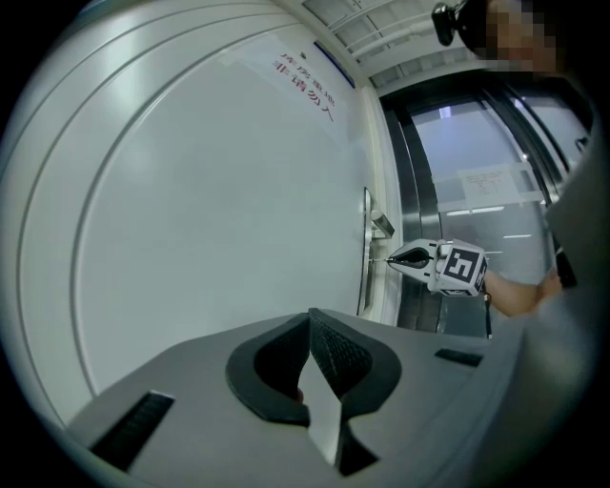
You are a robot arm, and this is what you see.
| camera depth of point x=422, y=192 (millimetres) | 667 |
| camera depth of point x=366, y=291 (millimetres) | 334 |
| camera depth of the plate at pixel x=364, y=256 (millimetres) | 339 |
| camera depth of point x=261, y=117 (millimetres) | 154 |
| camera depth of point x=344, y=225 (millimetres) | 284 |
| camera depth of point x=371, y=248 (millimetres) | 358 |
